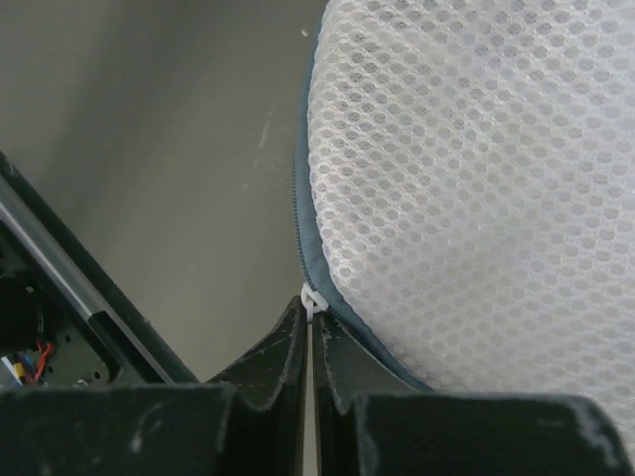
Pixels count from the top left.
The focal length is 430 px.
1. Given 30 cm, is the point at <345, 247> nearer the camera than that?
yes
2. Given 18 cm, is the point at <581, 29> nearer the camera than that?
yes
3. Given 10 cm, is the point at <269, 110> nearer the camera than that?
no
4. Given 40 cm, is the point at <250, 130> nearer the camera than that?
yes
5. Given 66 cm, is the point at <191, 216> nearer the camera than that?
yes
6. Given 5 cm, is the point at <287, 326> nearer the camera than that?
no
